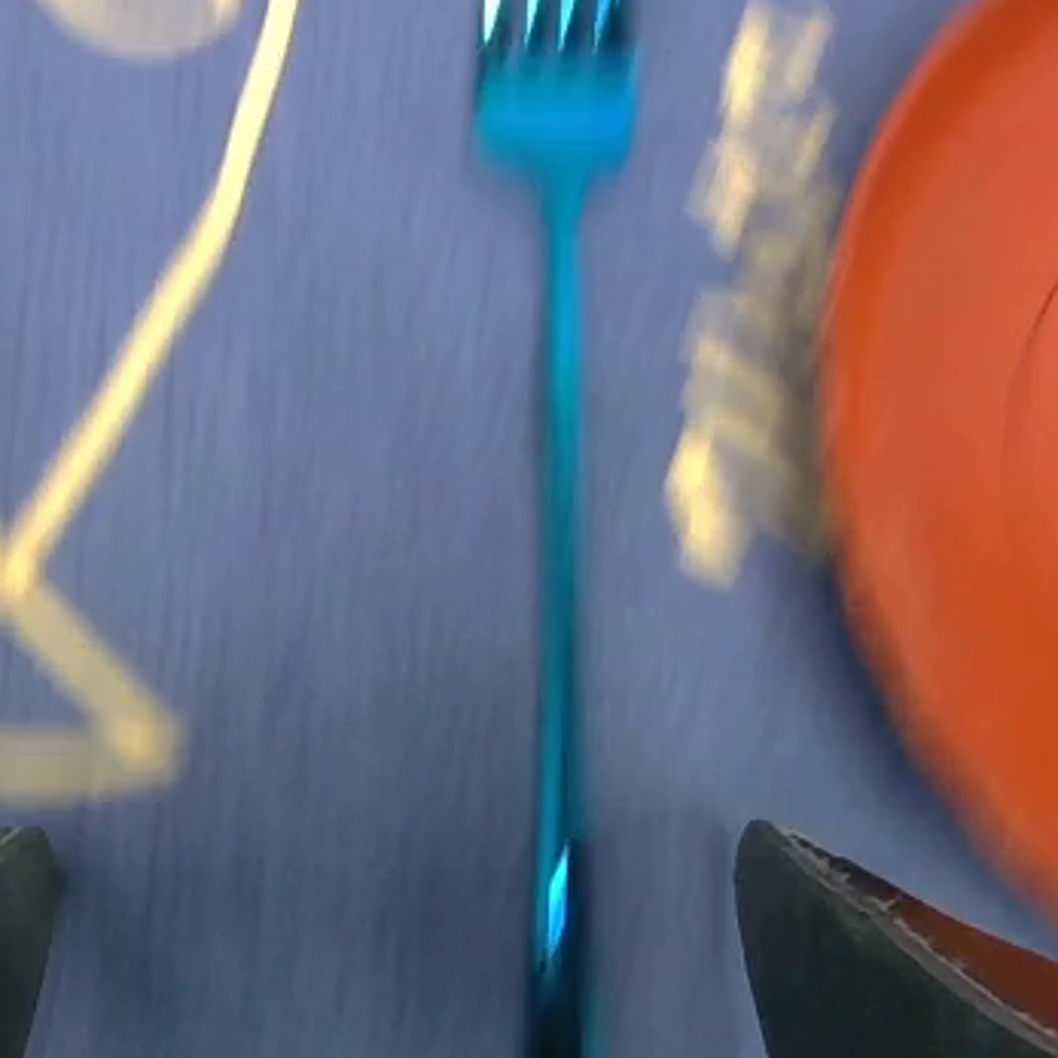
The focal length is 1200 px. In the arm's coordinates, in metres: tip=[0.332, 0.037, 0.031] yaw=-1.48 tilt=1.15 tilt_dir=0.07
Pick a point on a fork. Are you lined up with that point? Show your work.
Fork: pixel (559, 62)
Going straight down, the gripper lands at: (388, 865)
Error right in the image ≈ 0.025 m
Error up in the image ≈ 0.118 m
Image right, in the arm's axes = (cos(yaw), sin(yaw)) = (cos(-1.48), sin(-1.48)) = (0.091, -0.996)
Image up, in the arm's axes = (-sin(yaw), cos(yaw)) = (0.996, 0.091)
Move = error right × image right + error up × image up = 0.025 × (0.091, -0.996) + 0.118 × (0.996, 0.091) = (0.120, -0.014) m
New position = tip + move = (0.332, 0.037) + (0.120, -0.014) = (0.452, 0.023) m
Distance to move = √(0.120² + (-0.014)²) = 0.121 m
Lined up (within 0.02 m)? 0.121 ≥ 0.02, so no
